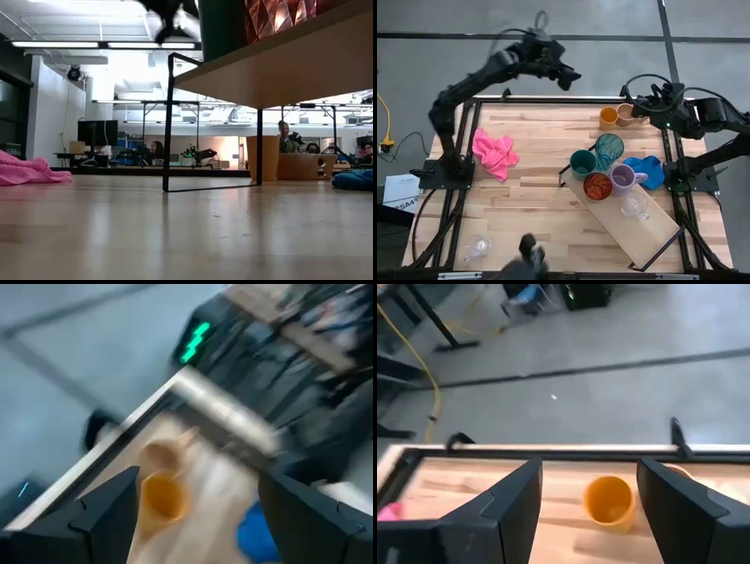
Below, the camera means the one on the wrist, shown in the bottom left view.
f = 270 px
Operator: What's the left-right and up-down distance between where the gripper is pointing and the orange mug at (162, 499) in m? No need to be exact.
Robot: 0.04 m to the left, then 0.18 m down.
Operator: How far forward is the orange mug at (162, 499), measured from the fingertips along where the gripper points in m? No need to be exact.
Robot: Roughly 0.26 m.
